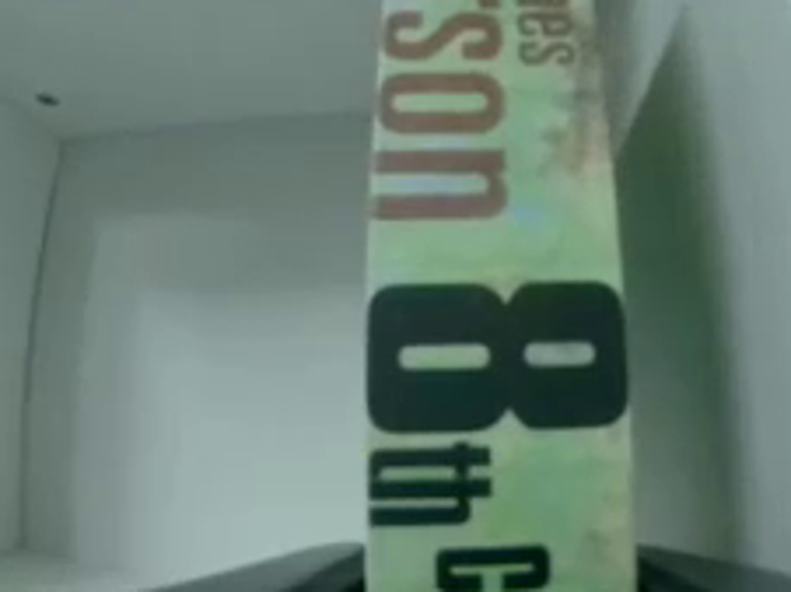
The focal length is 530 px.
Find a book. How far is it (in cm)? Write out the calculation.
Position in the image: (491, 271)
Endpoints: (369, 411), (628, 411)
Apparent span = 628 − 369 = 259 px
Physical span ≈ 4.1 cm
Depth = focal length × physical span / apparent span = 530 × 4.1 / 259 = 8.4 cm
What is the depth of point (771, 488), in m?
0.10
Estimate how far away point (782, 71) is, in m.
0.09
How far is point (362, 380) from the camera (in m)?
0.30
